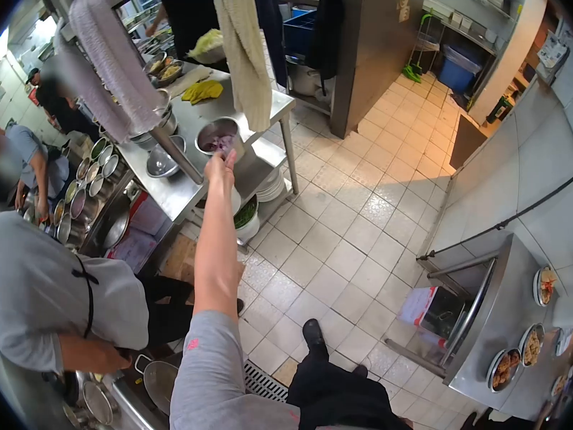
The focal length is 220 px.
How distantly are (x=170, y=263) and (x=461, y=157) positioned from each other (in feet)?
8.051

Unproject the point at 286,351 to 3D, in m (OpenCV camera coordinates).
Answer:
(-0.004, 0.822, 1.147)

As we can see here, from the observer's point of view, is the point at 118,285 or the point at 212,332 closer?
the point at 212,332

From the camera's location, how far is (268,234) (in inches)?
55.91

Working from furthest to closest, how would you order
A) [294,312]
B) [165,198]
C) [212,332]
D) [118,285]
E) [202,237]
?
1. [294,312]
2. [165,198]
3. [118,285]
4. [202,237]
5. [212,332]

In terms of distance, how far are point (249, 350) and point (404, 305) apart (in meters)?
1.015

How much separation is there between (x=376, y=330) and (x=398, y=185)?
1.008m

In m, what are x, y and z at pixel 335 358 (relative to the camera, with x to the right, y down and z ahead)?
(0.290, 0.863, 1.100)

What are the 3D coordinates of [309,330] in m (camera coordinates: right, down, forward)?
(0.137, 0.678, 1.161)

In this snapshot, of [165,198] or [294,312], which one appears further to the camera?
[294,312]

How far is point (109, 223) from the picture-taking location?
903 mm

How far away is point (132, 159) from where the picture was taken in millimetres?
737

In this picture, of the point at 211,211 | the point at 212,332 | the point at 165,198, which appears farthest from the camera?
the point at 165,198

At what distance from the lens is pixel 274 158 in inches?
82.42

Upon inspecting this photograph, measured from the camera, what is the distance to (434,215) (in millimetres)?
1306

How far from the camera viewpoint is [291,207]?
57.13 inches

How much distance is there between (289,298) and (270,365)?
1.492 feet

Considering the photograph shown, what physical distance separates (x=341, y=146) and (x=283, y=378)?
5.445ft

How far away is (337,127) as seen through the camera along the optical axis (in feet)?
4.961

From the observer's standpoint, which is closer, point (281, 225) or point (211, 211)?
point (211, 211)

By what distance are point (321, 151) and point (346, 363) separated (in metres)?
1.466

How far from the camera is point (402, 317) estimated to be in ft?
3.790

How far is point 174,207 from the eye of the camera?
63.5 centimetres
